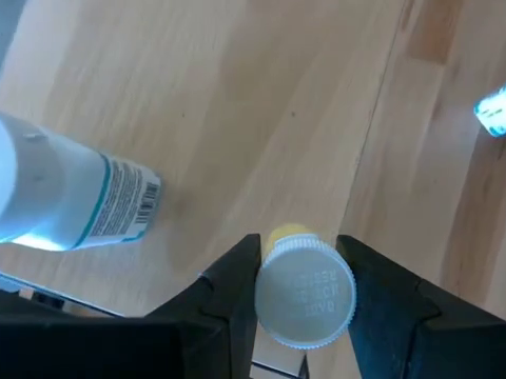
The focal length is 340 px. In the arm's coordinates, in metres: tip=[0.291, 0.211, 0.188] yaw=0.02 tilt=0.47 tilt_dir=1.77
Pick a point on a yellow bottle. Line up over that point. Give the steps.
Yellow bottle: pixel (302, 290)
Going straight down, the gripper lands at: (305, 252)
Offset right in the picture ≈ 0.000 m
Offset up in the picture ≈ -0.007 m
Picture right, in the arm's axes = (cos(yaw), sin(yaw)) = (cos(0.02), sin(0.02)) = (1.000, 0.020)
Picture up, in the arm's axes = (-sin(yaw), cos(yaw)) = (-0.020, 1.000)
Move = offset right × picture right + offset up × picture up = 0.000 × (1.000, 0.020) + (-0.007) × (-0.020, 1.000) = (0.000, -0.007) m
Target = tip + move = (0.291, 0.211) + (0.000, -0.007) = (0.291, 0.204) m
Distance to move = √(0.000² + (-0.007)²) = 0.007 m
Lined up before moving (within 0.02 m)? 0.007 < 0.02, so yes
